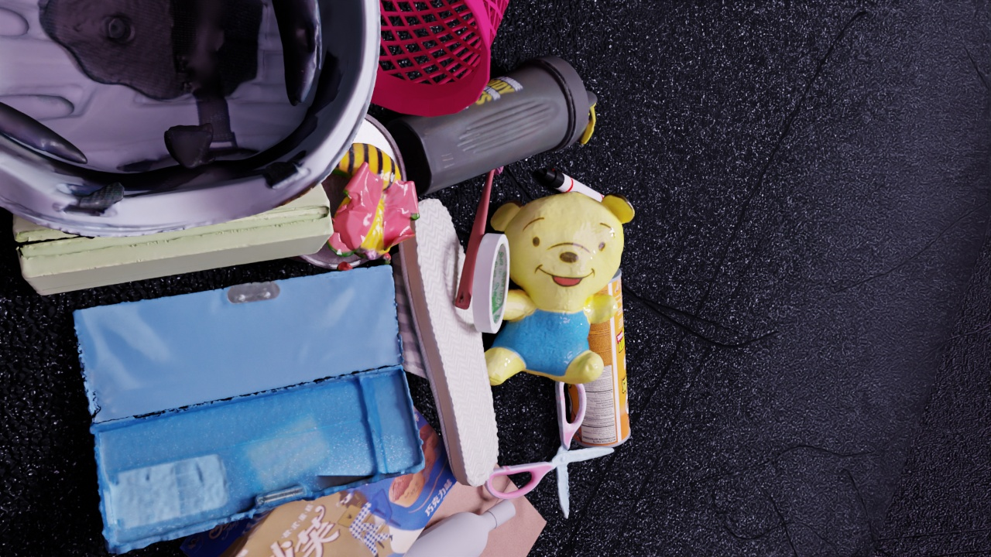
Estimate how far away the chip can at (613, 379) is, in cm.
86.7
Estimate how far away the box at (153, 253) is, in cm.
47.0
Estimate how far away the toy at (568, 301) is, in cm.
76.2
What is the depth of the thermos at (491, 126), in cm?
68.2
